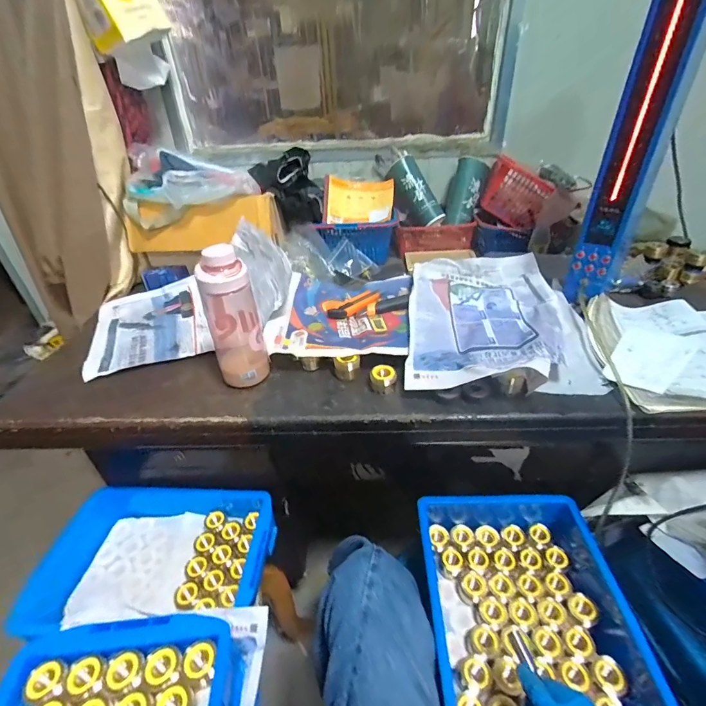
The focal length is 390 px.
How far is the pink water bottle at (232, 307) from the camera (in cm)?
57.1
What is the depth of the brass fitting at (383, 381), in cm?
58.7
